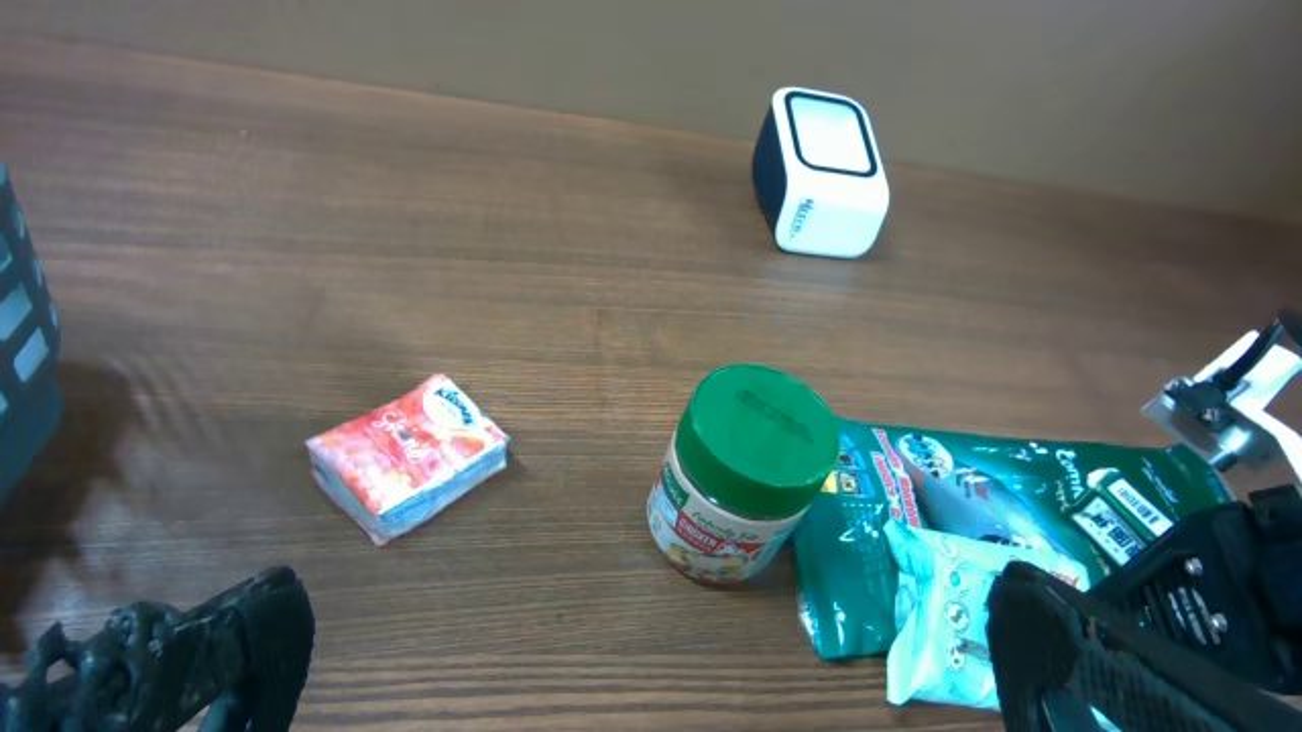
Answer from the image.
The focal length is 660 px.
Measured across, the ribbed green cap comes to 60 mm.
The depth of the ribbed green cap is 267 mm.
